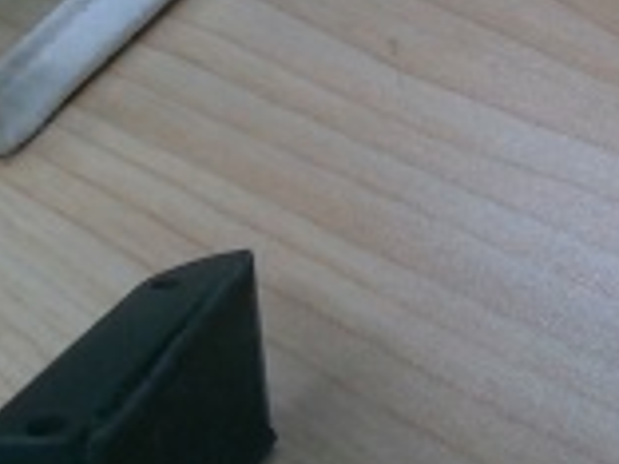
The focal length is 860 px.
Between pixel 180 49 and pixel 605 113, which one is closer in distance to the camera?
pixel 605 113

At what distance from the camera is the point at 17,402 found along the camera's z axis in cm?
6.7

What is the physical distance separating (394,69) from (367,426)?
0.06 m

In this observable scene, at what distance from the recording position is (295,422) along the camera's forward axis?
4.20 inches

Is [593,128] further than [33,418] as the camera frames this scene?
Yes

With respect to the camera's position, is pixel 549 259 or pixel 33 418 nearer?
pixel 33 418

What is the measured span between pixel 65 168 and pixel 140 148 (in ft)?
0.04

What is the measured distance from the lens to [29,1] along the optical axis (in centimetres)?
15.1

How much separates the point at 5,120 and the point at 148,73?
0.81 inches

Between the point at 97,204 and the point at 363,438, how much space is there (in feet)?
0.17

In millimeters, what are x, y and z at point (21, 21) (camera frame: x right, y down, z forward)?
(-43, -33, 149)

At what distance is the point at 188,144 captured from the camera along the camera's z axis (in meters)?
0.13

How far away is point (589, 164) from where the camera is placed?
11.6cm

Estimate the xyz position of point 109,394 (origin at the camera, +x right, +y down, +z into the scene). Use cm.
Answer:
(-1.4, 1.2, 6.7)

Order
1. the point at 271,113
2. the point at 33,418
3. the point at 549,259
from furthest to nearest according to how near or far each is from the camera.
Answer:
the point at 271,113 > the point at 549,259 > the point at 33,418

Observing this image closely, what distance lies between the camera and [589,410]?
0.10 meters

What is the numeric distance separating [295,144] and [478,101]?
1.06 inches

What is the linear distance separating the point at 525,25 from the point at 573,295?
1.83 inches

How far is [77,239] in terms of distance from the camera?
0.13 meters

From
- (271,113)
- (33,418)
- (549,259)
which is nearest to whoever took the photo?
(33,418)

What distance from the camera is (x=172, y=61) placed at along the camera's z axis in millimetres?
139

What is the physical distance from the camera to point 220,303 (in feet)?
0.27

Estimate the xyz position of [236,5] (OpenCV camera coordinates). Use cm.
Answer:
(-1.1, -3.6, 14.3)
